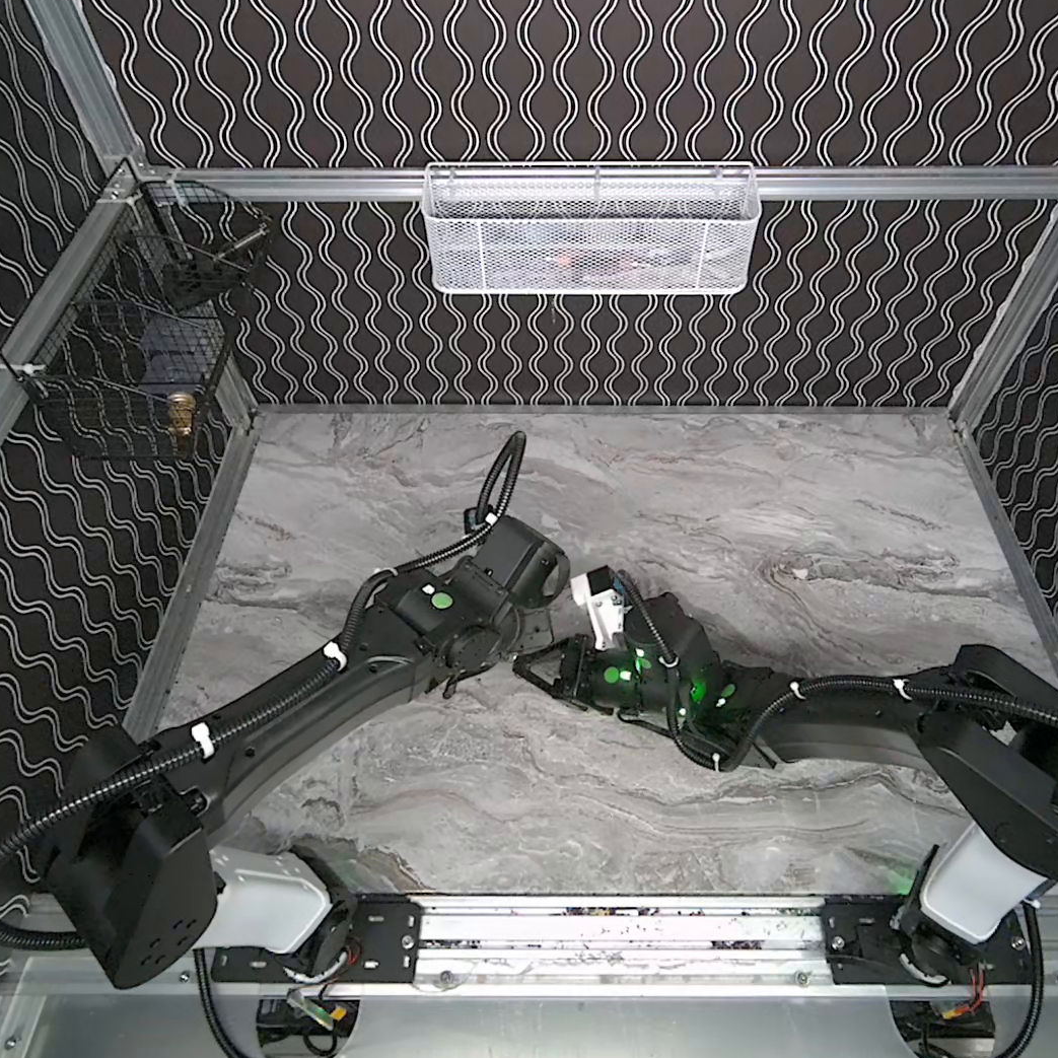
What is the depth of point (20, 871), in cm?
76.8
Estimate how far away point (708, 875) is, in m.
0.803
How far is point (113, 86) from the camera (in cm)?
86.5
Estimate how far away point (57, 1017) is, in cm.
73.8
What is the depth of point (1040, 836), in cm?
45.8
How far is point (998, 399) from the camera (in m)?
1.184
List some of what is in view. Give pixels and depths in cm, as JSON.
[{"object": "aluminium base rail", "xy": [627, 939], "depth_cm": 76.9}, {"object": "items in white basket", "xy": [584, 268], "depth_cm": 90.8}]
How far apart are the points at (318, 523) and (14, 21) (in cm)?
64.5
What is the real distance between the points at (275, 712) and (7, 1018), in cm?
56.1
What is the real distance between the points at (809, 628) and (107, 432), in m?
0.902
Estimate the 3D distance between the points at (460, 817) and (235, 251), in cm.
72.1
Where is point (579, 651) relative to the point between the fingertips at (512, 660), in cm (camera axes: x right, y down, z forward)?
7.0, -2.7, -8.3
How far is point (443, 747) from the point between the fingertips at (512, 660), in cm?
16.0
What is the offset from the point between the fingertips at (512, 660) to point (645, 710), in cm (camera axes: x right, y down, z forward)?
13.3, 2.6, -9.3
